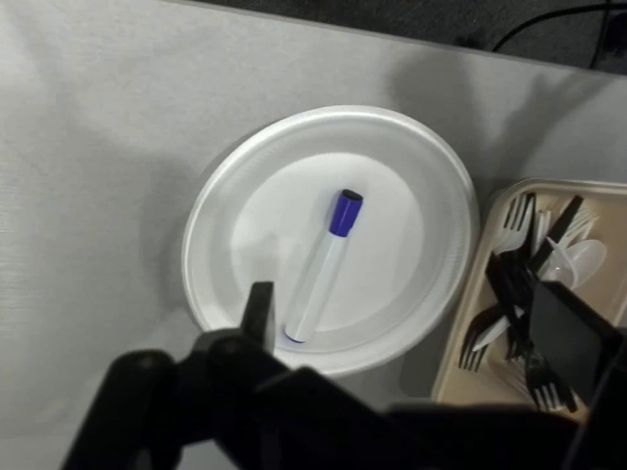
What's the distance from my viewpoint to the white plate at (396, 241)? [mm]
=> 386 millimetres.
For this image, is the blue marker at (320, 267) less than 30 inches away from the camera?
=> Yes.
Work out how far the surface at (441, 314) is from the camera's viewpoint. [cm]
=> 39 centimetres.
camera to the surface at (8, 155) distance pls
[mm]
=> 301 millimetres.
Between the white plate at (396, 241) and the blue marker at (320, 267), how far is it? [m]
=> 0.06 metres.
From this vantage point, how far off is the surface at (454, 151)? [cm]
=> 36 centimetres.
